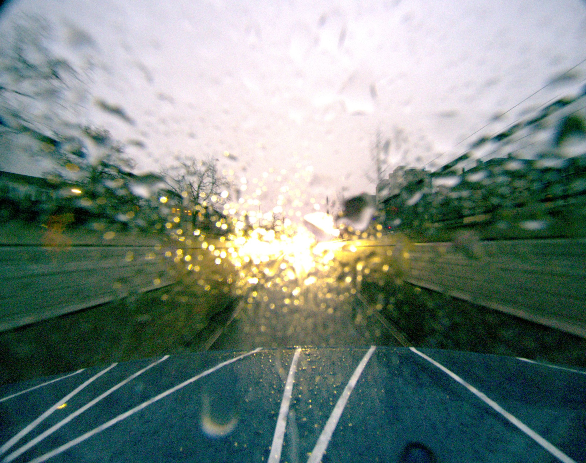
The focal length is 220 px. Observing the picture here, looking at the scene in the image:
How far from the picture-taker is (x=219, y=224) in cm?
802

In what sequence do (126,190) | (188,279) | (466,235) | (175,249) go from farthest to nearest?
(466,235)
(126,190)
(188,279)
(175,249)

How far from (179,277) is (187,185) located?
37800 millimetres

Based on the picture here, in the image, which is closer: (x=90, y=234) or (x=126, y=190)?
(x=90, y=234)

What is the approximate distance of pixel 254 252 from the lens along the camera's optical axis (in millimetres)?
12588

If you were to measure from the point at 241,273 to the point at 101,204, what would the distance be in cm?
4065

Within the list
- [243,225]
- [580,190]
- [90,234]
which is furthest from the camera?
[580,190]

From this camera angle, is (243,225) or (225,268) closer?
(225,268)

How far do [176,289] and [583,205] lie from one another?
45.9 m

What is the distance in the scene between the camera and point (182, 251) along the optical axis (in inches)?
201

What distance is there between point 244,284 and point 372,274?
4379 mm

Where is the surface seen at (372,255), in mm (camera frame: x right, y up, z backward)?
(2379, -715, -6512)

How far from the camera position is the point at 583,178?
27376 mm

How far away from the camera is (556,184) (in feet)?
99.2

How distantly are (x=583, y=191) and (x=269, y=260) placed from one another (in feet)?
135

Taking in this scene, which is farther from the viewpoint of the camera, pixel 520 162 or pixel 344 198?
pixel 520 162

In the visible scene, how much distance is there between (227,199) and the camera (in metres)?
44.1

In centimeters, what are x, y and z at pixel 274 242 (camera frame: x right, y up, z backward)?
(-196, -113, -2340)

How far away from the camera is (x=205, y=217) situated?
22.4 ft

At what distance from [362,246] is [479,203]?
51154 millimetres

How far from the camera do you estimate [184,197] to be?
3737 centimetres

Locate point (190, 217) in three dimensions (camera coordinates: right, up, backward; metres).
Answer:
(-2.71, 0.36, -5.93)

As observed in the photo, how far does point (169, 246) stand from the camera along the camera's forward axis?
459 cm
